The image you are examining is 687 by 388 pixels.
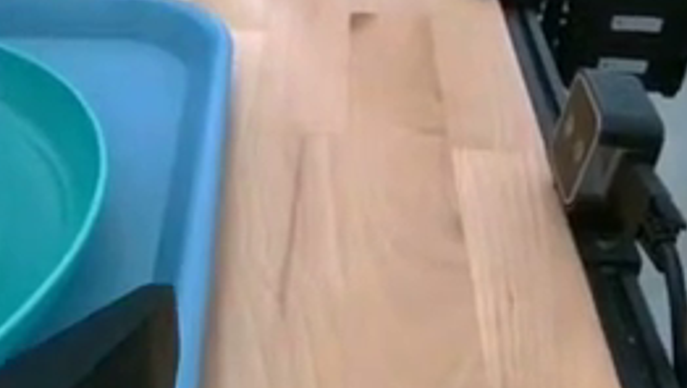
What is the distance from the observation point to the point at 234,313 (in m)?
0.290

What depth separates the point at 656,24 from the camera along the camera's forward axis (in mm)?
745

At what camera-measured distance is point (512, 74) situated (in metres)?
0.438

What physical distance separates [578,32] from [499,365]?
53.6 cm

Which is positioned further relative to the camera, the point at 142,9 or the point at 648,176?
the point at 142,9

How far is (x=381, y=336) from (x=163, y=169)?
12.4 cm

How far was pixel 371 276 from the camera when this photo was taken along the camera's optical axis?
30.8 centimetres

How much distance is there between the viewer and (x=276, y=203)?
1.117 feet

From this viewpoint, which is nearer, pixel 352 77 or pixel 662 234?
pixel 662 234

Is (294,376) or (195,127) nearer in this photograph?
(294,376)

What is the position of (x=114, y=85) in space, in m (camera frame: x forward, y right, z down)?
(0.405, -0.110, -0.052)

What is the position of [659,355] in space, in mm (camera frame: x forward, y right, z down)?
(284, 105, 53)

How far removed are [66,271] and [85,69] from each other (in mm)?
189

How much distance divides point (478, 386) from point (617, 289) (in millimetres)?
73

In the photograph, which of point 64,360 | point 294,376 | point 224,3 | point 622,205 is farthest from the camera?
point 224,3

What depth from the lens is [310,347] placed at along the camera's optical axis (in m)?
0.279

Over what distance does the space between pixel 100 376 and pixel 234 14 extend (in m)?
0.416

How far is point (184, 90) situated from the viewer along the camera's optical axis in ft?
1.317

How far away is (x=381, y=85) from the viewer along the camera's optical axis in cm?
42.1

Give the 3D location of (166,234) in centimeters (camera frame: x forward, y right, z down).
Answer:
(31.2, -6.5, 1.5)

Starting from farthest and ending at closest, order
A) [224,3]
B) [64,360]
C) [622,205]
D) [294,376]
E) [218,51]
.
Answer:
1. [224,3]
2. [218,51]
3. [622,205]
4. [294,376]
5. [64,360]

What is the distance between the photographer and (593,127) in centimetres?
32.2

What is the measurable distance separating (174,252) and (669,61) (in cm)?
60.8
